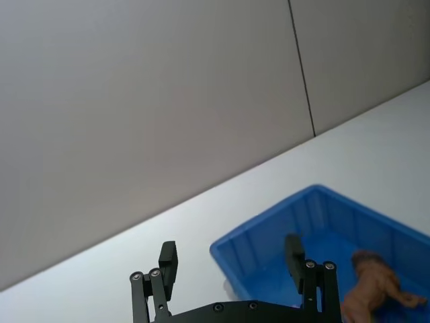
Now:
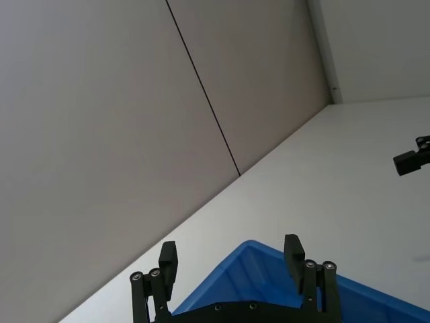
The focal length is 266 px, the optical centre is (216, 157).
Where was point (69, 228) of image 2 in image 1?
[162, 148]
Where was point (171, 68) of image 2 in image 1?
[270, 17]
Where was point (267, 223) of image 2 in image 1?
[336, 180]
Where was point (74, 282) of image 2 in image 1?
[159, 193]
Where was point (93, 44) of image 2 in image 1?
out of view
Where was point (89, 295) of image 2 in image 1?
[168, 207]
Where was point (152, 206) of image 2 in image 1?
[229, 146]
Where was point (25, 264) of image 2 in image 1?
[128, 168]
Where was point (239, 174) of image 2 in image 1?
[314, 135]
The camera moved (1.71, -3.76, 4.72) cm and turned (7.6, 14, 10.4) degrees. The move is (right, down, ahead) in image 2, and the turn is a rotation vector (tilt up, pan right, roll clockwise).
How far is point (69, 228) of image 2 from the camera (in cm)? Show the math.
Same point in image 1: (162, 148)
Lens distortion: small
Corrected for the turn = (162, 148) rotated by (-7.6, -14, -10.4) degrees = (91, 201)
Shift in y = 201 − 228 = -27 px
Pixels from centre = 201 − 157 = 44 px
Depth = (focal length × move down − pixels from centre × move ahead) ÷ shift = (266 × (-3.76) − 44 × 4.72) ÷ (-27) = (-1000.16 − 207.68) ÷ (-27) = -1207.84 ÷ (-27) = 44.7 cm
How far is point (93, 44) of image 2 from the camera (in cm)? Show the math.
Same point in image 1: out of view, so can't triangulate
Estimated depth ≈ 44.8 cm
